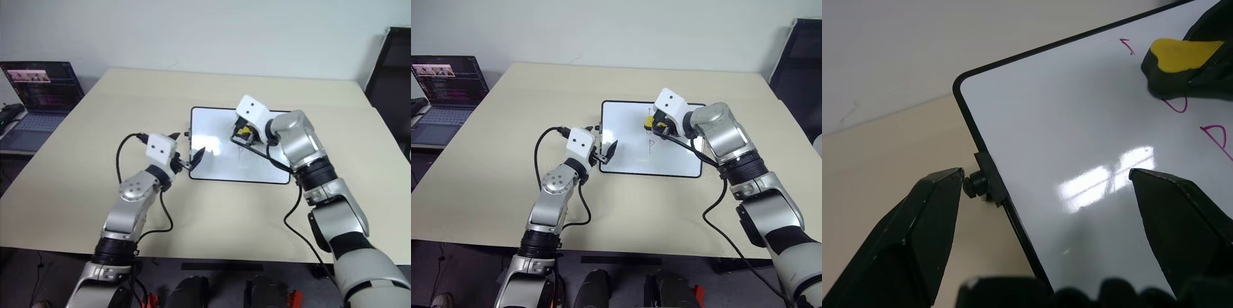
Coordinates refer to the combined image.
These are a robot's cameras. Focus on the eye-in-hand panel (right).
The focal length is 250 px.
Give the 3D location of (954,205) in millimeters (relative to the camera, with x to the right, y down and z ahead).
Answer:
(-27, 18, 94)

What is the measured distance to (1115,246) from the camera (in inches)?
5.27

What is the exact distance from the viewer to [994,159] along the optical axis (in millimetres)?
153

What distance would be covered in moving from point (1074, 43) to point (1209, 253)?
0.555ft

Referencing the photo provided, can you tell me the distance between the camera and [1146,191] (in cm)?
9.6

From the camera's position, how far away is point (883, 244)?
0.190 feet

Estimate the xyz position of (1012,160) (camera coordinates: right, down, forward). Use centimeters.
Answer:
(-0.9, 0.3, 15.3)

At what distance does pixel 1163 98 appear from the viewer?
6.84 inches

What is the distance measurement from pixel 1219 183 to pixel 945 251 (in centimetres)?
15.9

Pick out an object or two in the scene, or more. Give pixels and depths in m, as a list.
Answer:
- small black knob (974, 185): 0.140 m

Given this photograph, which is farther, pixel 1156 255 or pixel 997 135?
pixel 997 135

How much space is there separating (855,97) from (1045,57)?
1.151 ft

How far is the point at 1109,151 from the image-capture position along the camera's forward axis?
0.512 ft

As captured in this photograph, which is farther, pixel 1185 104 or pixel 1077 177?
pixel 1185 104

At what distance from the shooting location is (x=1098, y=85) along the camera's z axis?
176 mm

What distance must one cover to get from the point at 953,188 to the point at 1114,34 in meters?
0.178

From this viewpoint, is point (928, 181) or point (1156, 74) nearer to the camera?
point (928, 181)

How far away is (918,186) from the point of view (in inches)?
2.96
